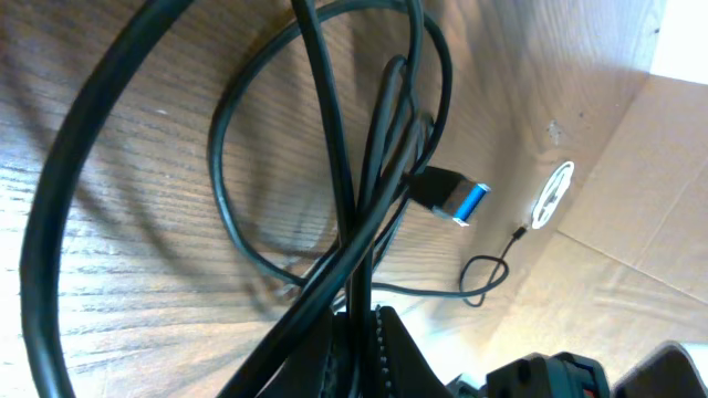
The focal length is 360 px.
Checking: how far is point 617,59 from point 594,253? (in centimetres)
=> 50.0
Point 617,59 and point 594,253: which is further from the camera?
=> point 594,253
Which is more close to camera, point 268,234 or point 579,297?
=> point 268,234
Tell me the distance from the camera to point 251,295. (in centimetres)
=> 17.8
